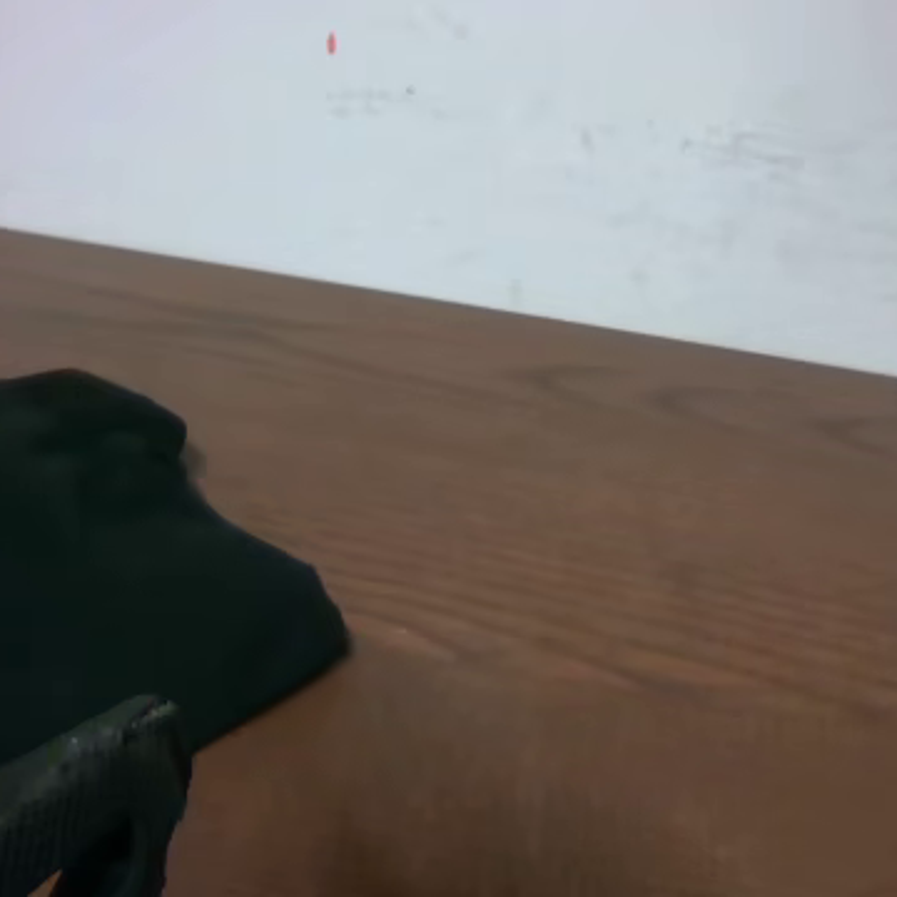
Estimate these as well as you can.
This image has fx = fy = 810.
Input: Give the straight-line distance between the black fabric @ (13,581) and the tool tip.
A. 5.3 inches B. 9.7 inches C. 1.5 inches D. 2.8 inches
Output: B
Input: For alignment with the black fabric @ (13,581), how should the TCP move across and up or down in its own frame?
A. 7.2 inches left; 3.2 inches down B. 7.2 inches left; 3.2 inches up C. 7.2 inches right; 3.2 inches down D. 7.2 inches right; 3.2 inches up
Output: A
